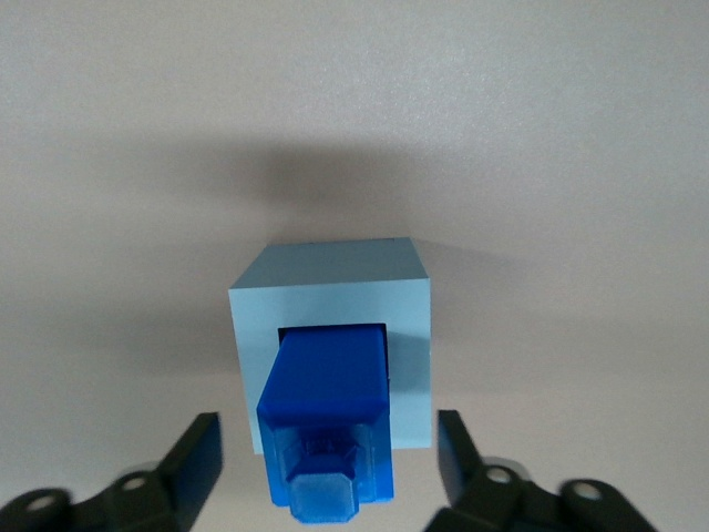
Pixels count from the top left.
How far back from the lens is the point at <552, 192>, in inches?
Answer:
10.1 in or so.
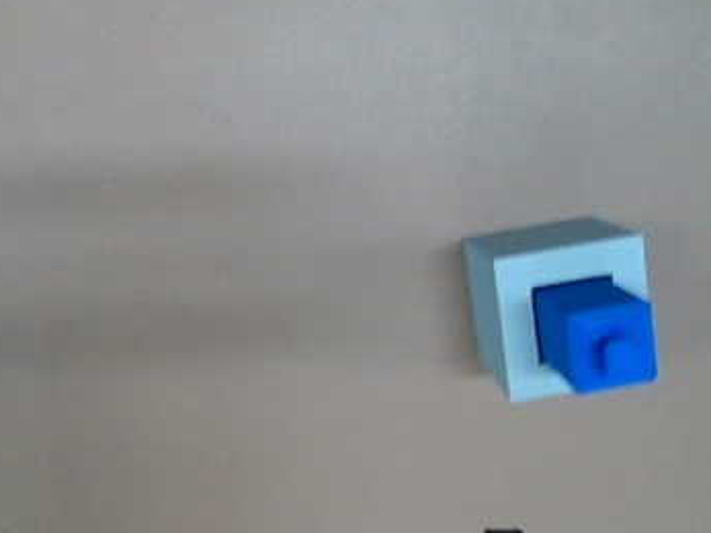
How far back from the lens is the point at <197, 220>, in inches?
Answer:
21.0 in or so.
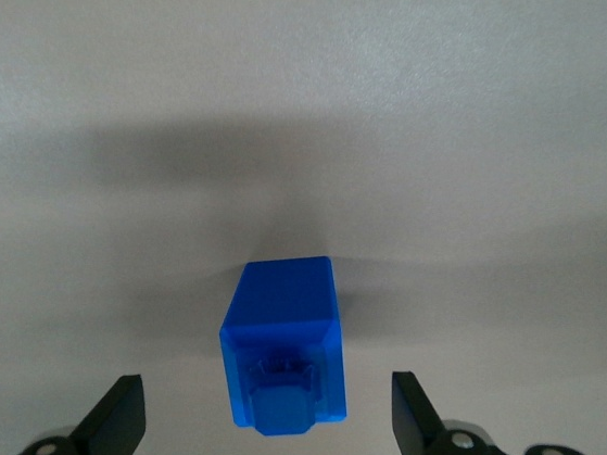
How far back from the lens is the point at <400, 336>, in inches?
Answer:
9.1 in or so.
